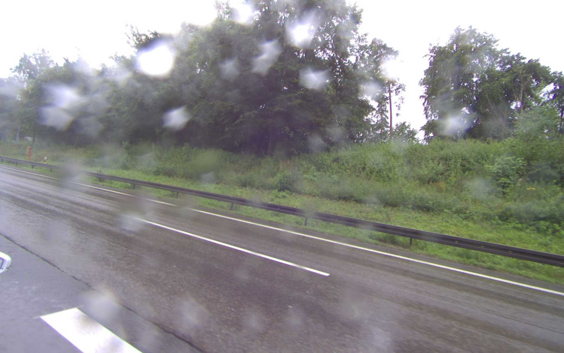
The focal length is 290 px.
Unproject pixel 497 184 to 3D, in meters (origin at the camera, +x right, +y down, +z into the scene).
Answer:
(9.79, 0.00, 13.26)

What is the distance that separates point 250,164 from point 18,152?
33.4 metres

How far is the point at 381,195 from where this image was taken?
44.5 ft

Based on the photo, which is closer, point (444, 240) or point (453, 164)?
point (444, 240)

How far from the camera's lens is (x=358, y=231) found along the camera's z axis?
1116 centimetres

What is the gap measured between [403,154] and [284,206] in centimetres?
828

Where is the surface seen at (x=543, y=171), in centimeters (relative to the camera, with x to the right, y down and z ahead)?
(1168, -57, 1300)

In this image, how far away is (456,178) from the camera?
14.2 meters

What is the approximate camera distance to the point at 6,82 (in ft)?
127

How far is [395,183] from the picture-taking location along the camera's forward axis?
1391 centimetres

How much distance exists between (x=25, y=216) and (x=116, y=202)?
4.54 meters

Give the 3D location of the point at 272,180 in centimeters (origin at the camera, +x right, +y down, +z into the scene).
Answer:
(-65, -25, 1758)

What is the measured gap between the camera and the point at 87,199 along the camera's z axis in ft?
37.5

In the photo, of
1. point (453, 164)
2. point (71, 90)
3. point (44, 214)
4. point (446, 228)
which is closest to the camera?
point (44, 214)

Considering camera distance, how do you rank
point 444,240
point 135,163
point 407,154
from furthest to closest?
point 135,163 > point 407,154 > point 444,240

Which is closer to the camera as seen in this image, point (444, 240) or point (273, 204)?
point (444, 240)

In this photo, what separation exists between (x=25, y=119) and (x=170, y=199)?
117 feet

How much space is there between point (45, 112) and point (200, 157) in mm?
24610

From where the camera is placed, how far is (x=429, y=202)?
12317mm

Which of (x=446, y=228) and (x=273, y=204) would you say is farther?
(x=273, y=204)

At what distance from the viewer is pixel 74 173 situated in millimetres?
22227

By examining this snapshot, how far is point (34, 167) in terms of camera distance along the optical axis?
2770 cm

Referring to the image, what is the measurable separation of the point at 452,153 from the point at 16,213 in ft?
60.9
